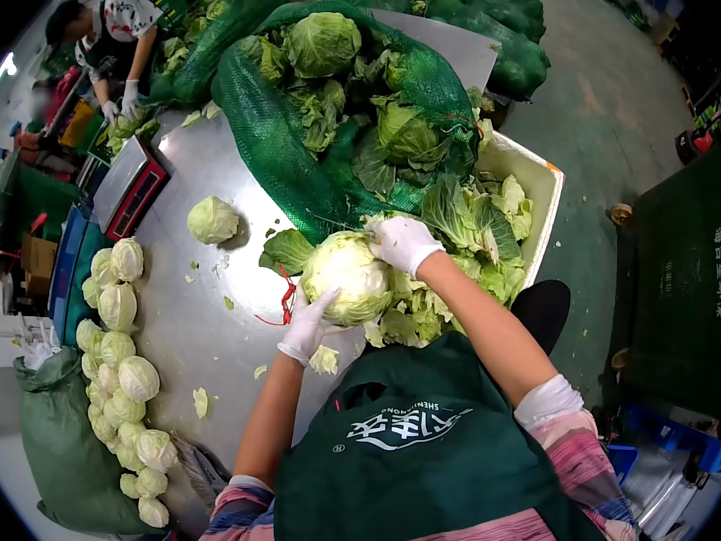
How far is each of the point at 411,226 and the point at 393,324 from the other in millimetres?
294

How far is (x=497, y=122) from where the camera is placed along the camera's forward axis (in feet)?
3.933

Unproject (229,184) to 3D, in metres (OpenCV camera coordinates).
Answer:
(-0.357, -0.234, 0.666)

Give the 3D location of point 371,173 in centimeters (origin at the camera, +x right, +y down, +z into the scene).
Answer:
(2.3, -21.7, 59.3)

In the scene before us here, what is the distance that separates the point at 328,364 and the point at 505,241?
0.544 metres

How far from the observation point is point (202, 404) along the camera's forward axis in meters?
0.572

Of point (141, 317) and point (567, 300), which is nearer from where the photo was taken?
point (567, 300)

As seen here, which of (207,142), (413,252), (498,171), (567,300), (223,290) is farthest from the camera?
(498,171)

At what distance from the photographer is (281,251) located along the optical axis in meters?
0.605

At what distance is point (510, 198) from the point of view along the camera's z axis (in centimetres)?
77.9

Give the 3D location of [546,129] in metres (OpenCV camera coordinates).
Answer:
(1.582, -1.215, 1.735)

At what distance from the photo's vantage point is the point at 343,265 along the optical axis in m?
0.429

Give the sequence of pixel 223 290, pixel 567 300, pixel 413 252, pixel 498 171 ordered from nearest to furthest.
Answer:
1. pixel 413 252
2. pixel 567 300
3. pixel 223 290
4. pixel 498 171

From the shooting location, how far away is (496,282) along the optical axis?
1.917 feet

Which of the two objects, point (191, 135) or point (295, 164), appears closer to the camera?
point (295, 164)

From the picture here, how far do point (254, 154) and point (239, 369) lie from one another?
47.7 centimetres

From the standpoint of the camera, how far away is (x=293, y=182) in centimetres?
48.8

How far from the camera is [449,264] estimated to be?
347 millimetres

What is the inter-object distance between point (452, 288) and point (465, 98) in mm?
391

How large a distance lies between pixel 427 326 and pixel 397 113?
0.475 meters

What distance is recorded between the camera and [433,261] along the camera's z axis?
0.355 meters

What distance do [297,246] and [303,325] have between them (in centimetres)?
24.1

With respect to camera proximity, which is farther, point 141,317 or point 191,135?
point 191,135
